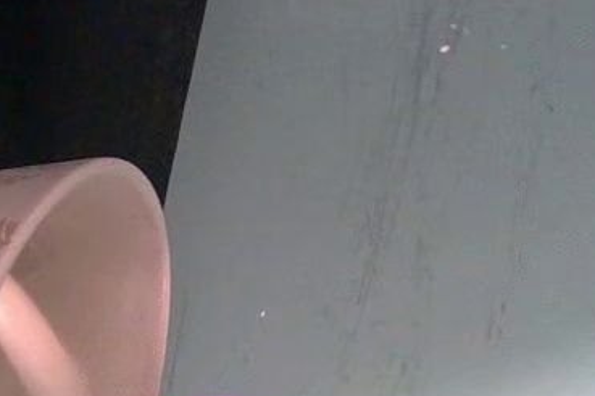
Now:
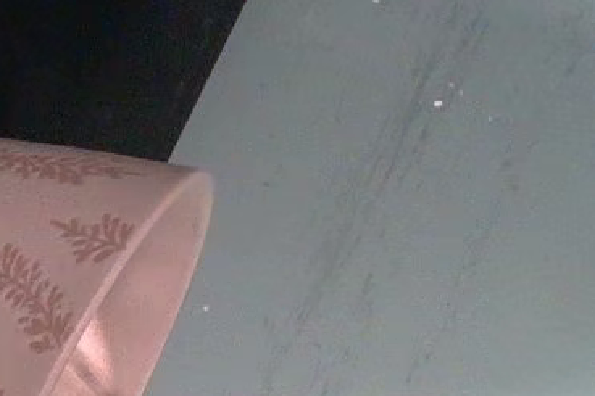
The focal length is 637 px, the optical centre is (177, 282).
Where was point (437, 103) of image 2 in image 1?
[444, 49]
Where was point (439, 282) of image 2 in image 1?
[495, 227]
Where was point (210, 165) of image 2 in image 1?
[231, 173]
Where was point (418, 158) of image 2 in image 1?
[438, 108]
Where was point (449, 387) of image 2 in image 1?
[535, 332]
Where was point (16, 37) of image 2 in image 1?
out of view
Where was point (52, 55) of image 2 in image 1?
out of view
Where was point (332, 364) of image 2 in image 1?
[405, 338]
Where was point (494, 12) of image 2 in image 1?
out of view
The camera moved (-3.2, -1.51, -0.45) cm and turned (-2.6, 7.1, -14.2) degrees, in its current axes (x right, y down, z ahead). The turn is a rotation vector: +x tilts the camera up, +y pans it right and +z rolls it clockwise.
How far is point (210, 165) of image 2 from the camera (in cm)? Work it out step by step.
Match in image 1: (231, 173)
Lens distortion: small
Corrected for the turn = (231, 173) rotated by (2.6, -7.1, 14.2) degrees = (182, 151)
Disparity in x = 182 - 210 = -28 px
Pixels from centre = 182 - 177 = 5 px
Depth = (focal length · move right - pixels from centre · move ahead) / disparity = (637 · (-3.2) - 5 · (-0.45)) / (-28) = (-2038.4 - (-2.25)) / (-28) = -2036.15 / (-28) = 72.7 cm
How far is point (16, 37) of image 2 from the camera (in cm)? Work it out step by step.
Match in image 1: out of view, so can't triangulate
Depth by eye ≈ 20.0 cm
